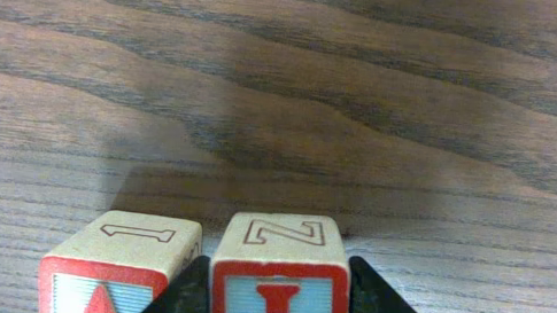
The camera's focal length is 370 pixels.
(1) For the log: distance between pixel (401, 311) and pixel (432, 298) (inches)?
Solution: 2.1
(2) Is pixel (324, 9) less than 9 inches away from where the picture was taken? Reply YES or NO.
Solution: YES
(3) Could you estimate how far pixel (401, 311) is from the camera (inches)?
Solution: 2.6
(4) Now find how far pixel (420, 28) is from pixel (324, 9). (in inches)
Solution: 1.0
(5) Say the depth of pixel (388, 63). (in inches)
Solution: 3.9
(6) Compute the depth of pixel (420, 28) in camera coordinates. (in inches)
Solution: 3.8
